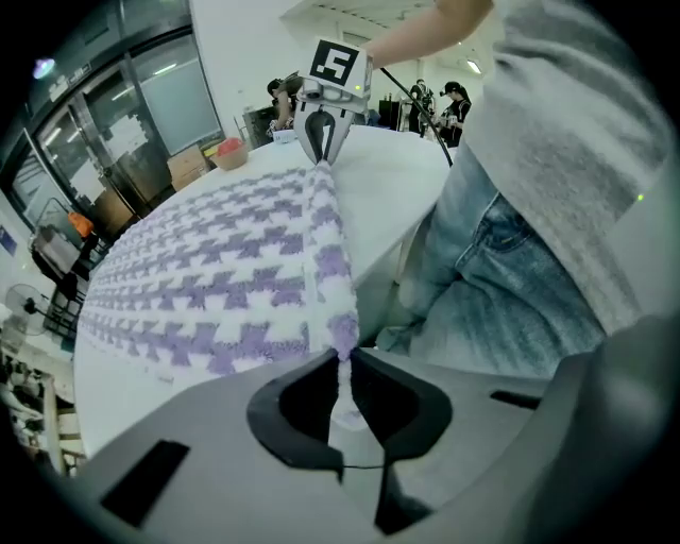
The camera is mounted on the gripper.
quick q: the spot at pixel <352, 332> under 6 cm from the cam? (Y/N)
N
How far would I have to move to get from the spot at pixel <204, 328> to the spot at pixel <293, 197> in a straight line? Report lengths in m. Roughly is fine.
approximately 0.19 m
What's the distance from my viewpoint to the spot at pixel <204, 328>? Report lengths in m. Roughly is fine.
approximately 0.12 m
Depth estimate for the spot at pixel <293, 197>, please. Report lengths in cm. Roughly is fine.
approximately 21 cm
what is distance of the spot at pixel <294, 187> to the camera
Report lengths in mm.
approximately 223 mm
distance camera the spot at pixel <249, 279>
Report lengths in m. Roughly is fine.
approximately 0.14 m
